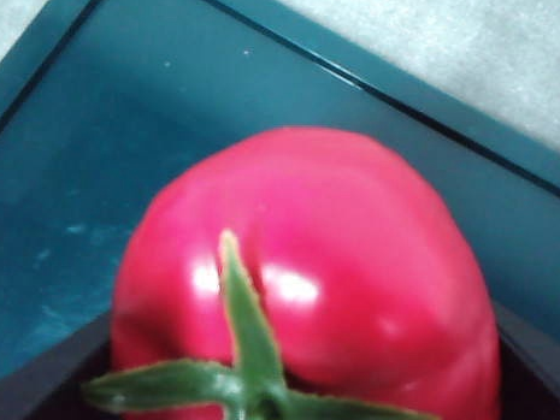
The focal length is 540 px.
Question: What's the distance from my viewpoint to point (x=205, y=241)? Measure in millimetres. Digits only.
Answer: 89

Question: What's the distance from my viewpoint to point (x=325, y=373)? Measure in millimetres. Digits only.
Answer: 83

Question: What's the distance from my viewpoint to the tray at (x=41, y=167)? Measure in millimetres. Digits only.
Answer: 170

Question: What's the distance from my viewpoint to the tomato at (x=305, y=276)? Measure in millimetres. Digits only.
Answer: 83

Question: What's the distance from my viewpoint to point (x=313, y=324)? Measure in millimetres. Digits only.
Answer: 82

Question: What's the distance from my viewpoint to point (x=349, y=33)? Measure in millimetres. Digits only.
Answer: 174

